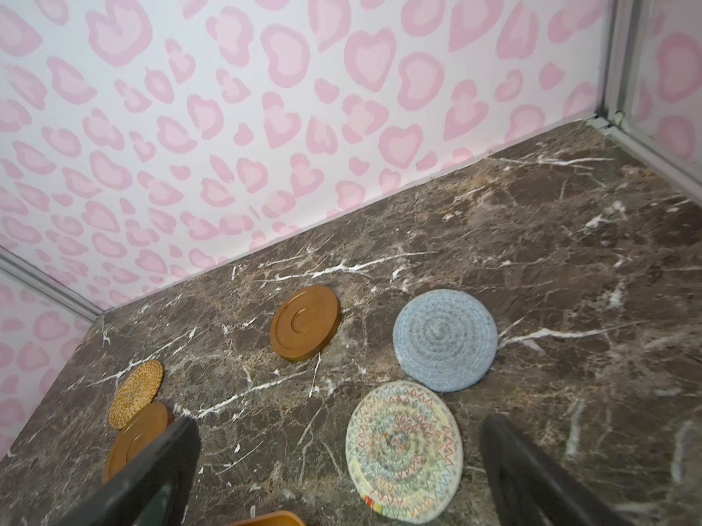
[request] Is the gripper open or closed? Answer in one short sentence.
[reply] The gripper is open.
[request] What's the z-distance of pixel 409,182 from the camera? Answer in cm. Format: JSON
[reply] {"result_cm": 54.6}
[request] If I'm looking through this camera, how far away is pixel 526,49? Answer in cm. Format: JSON
[reply] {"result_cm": 41.5}
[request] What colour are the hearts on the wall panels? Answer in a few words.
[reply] Light pink
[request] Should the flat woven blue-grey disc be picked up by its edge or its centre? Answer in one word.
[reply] Edge
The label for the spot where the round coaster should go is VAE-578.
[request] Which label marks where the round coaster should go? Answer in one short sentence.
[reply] The round coaster should go to the spot labelled VAE-578.
[request] Based on this photo, what's the distance between pixel 621,239 and the cream coaster @ 404,450? Answer in cm. Format: JSON
[reply] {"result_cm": 28.5}
[request] How far is the cream coaster @ 404,450 from me, looking through this camera? Answer in cm. Format: JSON
[reply] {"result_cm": 26.7}
